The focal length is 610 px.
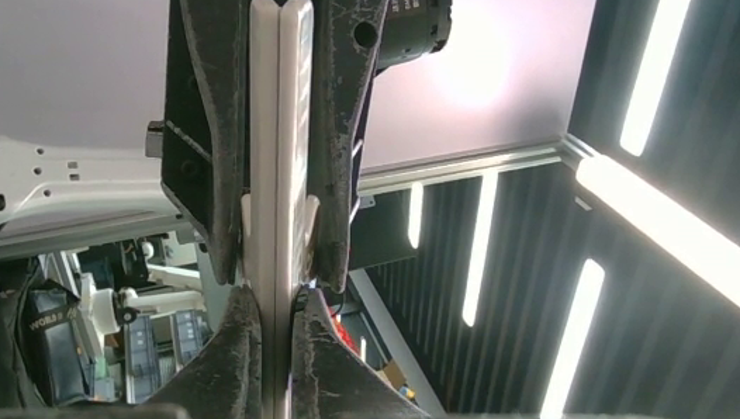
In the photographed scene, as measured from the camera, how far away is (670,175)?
2.59m

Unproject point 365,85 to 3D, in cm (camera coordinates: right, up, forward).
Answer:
(-0.2, 3.7, 18.5)

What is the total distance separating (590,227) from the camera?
10.315ft

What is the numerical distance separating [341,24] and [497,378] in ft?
14.14

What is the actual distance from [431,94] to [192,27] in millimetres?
752

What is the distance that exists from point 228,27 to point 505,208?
3.76 metres

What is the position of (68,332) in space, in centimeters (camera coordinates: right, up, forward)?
(-43.3, -17.7, 81.2)

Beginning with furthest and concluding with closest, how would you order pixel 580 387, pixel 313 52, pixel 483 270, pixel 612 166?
pixel 483 270, pixel 580 387, pixel 612 166, pixel 313 52

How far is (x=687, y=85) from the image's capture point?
246.2 cm

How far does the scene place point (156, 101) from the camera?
2.495 ft

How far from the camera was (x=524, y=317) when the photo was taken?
3822 millimetres

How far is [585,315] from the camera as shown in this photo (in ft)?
10.35

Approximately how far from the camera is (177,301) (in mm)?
1442

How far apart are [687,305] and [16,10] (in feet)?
8.93

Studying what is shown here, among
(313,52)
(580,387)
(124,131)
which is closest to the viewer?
(313,52)

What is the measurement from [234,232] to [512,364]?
13.430 feet

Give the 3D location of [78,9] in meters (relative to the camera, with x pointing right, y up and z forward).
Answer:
(-0.339, 0.234, 0.667)

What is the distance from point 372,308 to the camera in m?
4.60

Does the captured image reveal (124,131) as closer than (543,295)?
Yes

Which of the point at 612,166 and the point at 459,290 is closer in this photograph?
the point at 612,166

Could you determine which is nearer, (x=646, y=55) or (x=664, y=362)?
(x=646, y=55)

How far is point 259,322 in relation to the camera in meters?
0.11

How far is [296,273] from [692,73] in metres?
2.66
